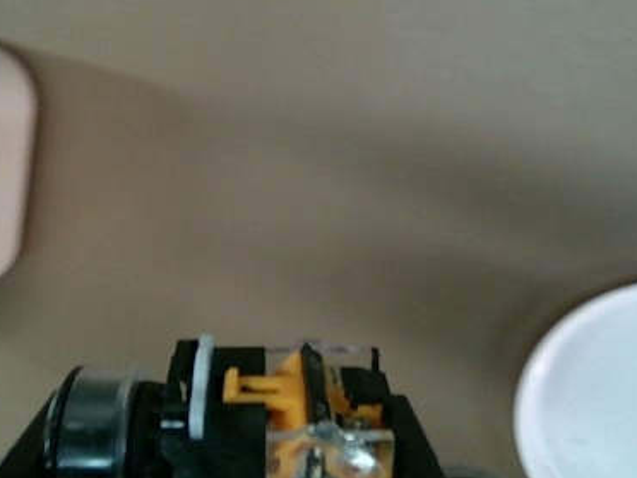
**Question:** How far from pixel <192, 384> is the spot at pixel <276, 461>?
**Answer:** 0.9 inches.

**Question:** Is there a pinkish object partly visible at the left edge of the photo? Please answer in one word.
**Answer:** Yes

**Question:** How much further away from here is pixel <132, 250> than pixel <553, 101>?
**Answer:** 4.3 inches.

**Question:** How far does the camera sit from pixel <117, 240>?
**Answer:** 19.8 inches.

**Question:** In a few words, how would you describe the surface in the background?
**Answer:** A plain, greyish-beige surface.

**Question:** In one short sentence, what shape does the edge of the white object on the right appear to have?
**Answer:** Its visible edge is curved, like part of a circle.

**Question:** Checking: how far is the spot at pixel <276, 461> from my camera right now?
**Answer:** 5.0 inches.

